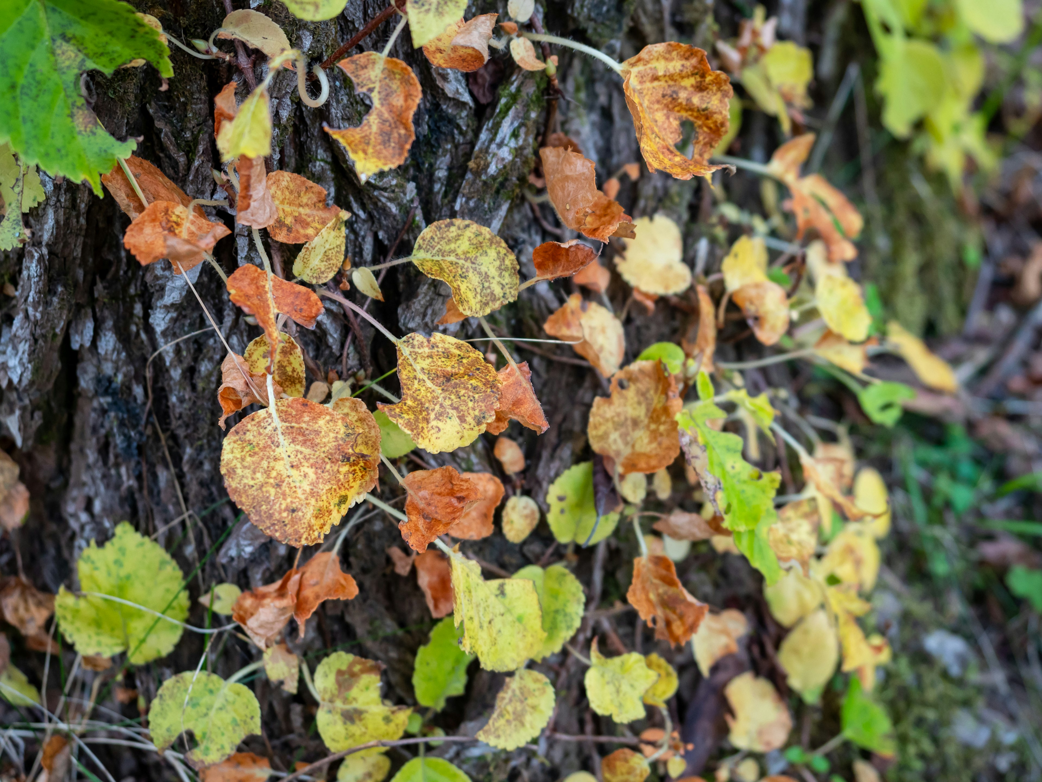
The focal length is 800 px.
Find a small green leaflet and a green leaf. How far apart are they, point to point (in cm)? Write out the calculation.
Small green leaflet: at (203, 715), depth ≈ 24.0 cm
Green leaf: at (129, 584), depth ≈ 25.9 cm
Difference across the image ≈ 4.7 cm
Depth difference = 25.9 − 24.0 = 1.9 cm
Total distance = √(difference across the image² + depth difference²) = √(4.7² + 1.9²) = 5.1 cm
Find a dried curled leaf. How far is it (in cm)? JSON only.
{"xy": [300, 467], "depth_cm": 19.9}
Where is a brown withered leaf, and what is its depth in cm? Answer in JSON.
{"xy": [674, 103], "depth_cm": 21.9}
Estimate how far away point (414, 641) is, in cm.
26.1
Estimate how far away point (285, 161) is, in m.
0.223
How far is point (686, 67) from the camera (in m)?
0.214
